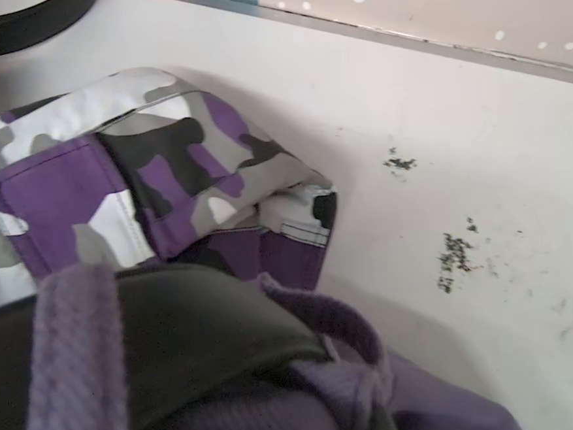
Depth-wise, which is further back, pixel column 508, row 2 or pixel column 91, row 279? pixel column 508, row 2
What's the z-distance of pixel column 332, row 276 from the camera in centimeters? about 34.2 cm
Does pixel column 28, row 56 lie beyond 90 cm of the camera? no
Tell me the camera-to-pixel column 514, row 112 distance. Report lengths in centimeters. about 41.2 cm
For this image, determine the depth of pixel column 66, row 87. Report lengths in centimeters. about 42.0 cm
